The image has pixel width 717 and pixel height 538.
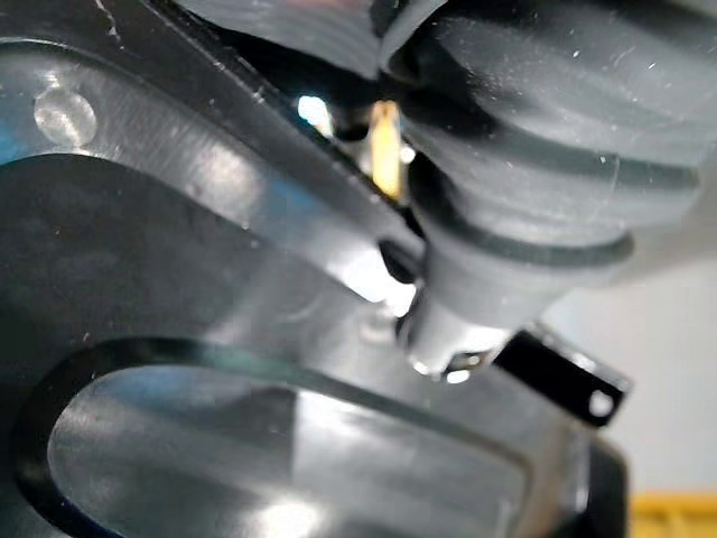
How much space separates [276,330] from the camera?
114 mm

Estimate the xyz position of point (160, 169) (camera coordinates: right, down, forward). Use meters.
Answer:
(-0.056, -0.030, 0.091)

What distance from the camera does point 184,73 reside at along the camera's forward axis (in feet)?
0.247

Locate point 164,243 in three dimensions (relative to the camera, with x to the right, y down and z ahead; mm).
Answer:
(-59, -11, 98)

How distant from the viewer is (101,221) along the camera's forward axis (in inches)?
3.67

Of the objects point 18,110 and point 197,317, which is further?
point 197,317

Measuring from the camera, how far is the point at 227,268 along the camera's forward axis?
104mm

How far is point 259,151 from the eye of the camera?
0.087 metres

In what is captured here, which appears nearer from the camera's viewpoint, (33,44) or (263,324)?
(33,44)

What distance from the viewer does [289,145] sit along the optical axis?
0.082m

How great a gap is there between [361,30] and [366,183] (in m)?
0.032

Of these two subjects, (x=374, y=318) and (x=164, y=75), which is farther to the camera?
(x=374, y=318)

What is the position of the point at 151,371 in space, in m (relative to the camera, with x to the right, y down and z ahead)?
(-0.070, 0.030, 0.111)

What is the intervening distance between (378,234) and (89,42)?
0.080 meters

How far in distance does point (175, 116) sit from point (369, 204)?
0.053 m

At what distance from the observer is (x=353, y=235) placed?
3.89 inches

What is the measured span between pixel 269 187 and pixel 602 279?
8.2cm

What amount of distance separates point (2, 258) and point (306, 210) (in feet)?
0.275

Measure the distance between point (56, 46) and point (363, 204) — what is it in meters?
0.078

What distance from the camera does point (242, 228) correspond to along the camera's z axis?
0.327 feet

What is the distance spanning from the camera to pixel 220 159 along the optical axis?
0.296 ft
